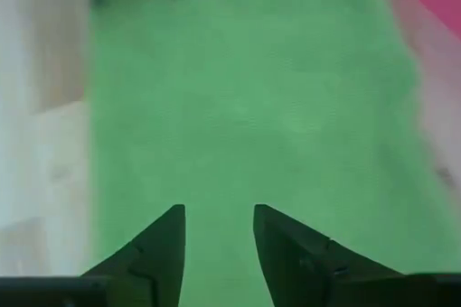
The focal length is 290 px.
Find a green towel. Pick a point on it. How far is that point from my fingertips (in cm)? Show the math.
Where the fingertips would meet: at (220, 214), depth: about 10.9 cm
Green towel: at (254, 91), depth: about 19.2 cm
Forward = object depth - fingertip depth = 19.2 - 10.9 = 8.3 cm
Right of the fingertips: about 3.1 cm
Down from the fingertips: about -6.6 cm
Straight-line distance = sqrt(forward^2 + right^2 + down^2) = sqrt(8.3^2 + 3.1^2 + (-6.6)^2) = 11.0 cm
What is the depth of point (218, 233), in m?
0.174
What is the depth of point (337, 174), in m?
0.171
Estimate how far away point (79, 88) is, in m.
0.215
